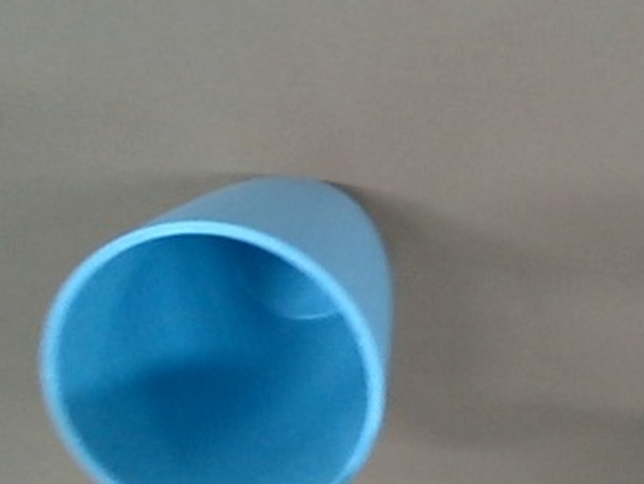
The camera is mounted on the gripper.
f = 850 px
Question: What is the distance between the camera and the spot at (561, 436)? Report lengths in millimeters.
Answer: 302

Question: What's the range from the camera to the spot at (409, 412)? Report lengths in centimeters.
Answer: 30.9

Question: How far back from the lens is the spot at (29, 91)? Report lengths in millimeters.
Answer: 298

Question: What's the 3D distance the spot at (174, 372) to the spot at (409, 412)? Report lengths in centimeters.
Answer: 9.7

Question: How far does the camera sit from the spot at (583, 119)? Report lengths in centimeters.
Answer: 26.8

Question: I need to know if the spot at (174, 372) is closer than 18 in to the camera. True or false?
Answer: True

